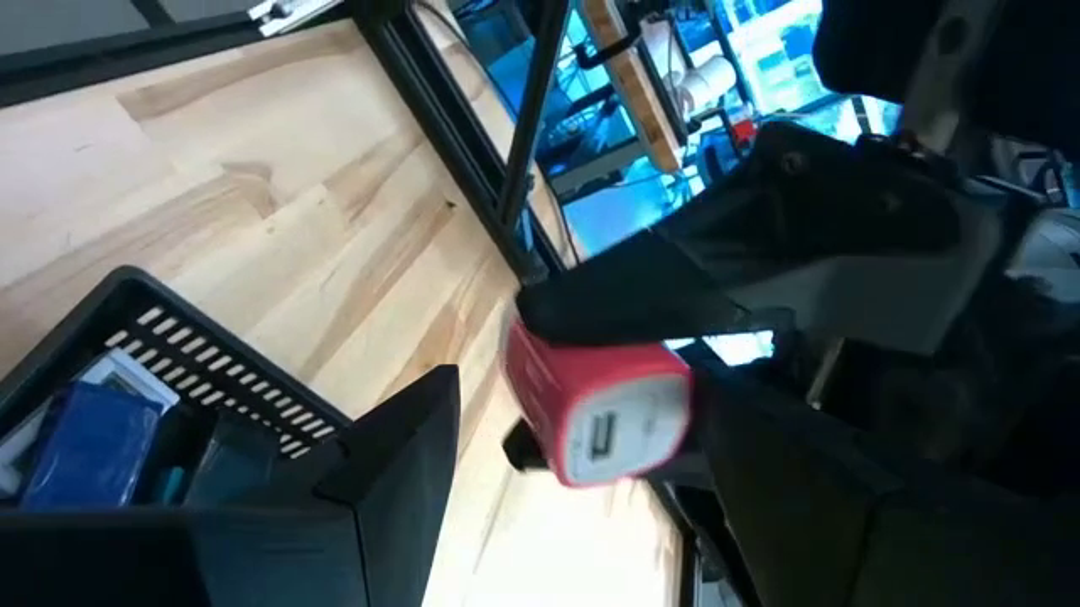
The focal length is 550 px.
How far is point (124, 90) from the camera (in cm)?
28.5
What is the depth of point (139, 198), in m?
0.275
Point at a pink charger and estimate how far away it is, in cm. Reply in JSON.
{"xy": [601, 395], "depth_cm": 9.7}
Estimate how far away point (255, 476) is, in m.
0.253
